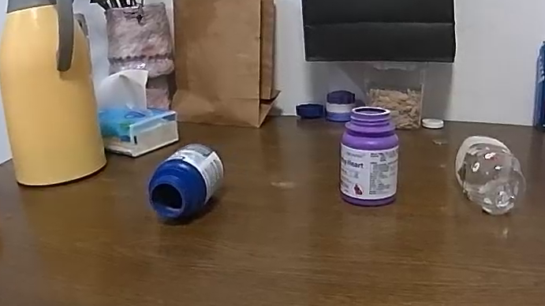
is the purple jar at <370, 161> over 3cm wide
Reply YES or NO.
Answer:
YES
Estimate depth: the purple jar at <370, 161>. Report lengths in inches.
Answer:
19.2in
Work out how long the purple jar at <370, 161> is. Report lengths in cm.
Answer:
10.5cm
